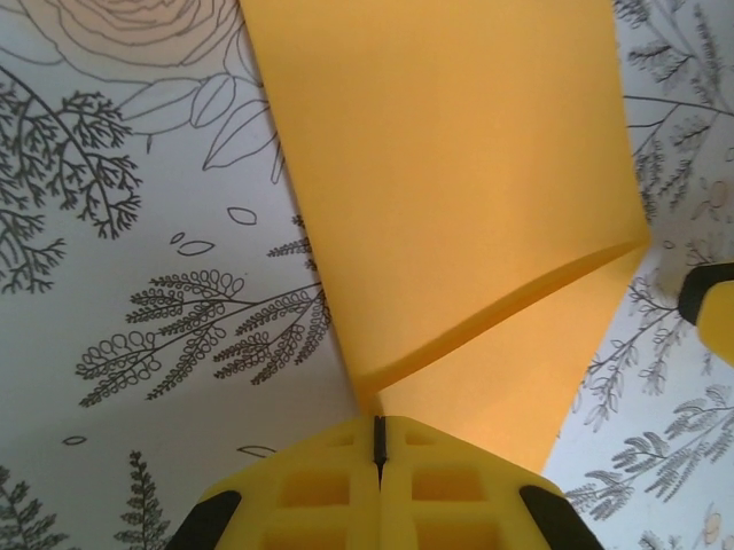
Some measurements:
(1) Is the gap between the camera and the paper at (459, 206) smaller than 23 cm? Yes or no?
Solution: Yes.
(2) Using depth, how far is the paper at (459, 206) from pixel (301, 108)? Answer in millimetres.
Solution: 41
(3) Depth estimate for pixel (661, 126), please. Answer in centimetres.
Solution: 13.0
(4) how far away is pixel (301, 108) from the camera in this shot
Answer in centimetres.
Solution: 8.5
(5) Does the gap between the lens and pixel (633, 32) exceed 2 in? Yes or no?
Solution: Yes.
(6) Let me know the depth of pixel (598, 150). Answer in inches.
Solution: 4.7
